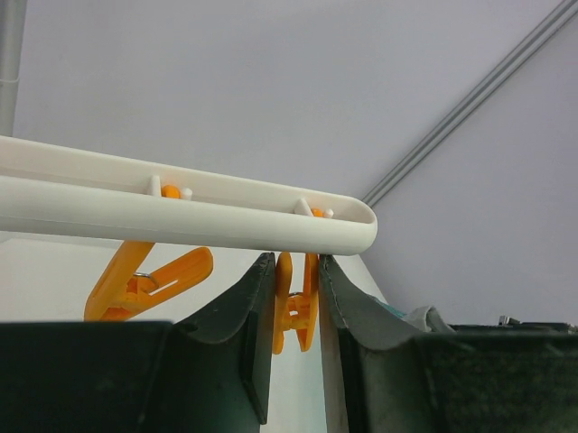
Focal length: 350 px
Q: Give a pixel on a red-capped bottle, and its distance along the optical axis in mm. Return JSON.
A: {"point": null, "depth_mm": null}
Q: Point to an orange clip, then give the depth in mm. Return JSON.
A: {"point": [296, 302], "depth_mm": 145}
